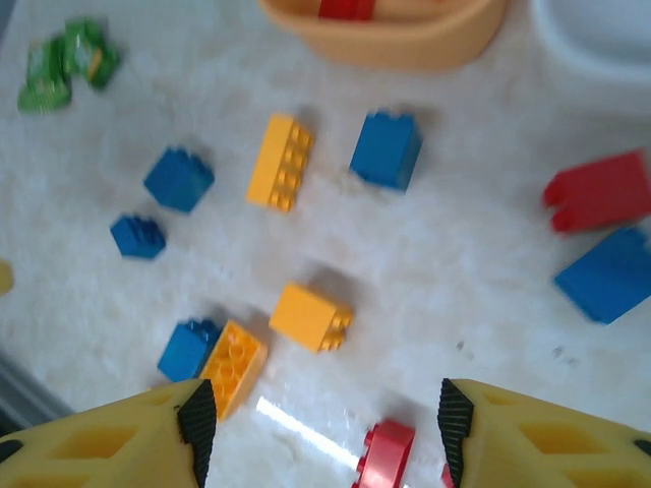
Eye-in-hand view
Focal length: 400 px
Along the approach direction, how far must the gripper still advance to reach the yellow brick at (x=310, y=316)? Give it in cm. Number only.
13.8

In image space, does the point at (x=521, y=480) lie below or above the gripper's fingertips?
Below.

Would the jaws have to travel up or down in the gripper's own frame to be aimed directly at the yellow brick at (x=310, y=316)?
down

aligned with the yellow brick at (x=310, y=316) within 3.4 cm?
No.

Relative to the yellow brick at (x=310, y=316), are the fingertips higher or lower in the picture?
Lower.

